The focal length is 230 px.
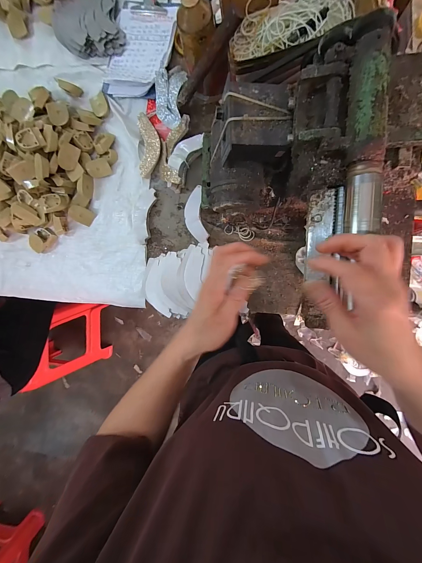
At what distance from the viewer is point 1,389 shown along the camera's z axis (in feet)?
2.416

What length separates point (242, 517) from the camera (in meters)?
0.165

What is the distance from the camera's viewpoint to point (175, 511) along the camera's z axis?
0.170 meters

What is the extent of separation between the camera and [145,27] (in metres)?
0.511

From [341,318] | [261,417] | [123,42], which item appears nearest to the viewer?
[341,318]

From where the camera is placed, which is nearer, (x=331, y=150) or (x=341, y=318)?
(x=341, y=318)

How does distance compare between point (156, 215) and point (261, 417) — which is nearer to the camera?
point (261, 417)

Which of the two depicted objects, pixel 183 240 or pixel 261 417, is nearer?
pixel 261 417

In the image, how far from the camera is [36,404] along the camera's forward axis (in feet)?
4.777

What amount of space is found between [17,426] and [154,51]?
6.717ft

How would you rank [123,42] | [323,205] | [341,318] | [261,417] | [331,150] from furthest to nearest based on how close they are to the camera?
1. [123,42]
2. [323,205]
3. [331,150]
4. [261,417]
5. [341,318]

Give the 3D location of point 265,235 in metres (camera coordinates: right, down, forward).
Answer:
(0.121, -0.107, 0.520)

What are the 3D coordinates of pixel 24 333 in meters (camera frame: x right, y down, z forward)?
(-0.654, 0.176, 0.812)

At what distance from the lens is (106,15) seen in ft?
1.700

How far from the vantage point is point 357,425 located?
23.3 cm

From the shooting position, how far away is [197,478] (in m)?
0.185

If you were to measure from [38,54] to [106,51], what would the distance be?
21.1 centimetres

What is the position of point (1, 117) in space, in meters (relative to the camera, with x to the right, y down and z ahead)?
(-0.529, -0.417, 0.558)

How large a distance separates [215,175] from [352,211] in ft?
0.718

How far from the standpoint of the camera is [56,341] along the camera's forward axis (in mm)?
1364

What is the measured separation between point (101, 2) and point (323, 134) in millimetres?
681

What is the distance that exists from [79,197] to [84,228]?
0.250 ft

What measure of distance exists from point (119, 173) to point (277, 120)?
0.415 meters
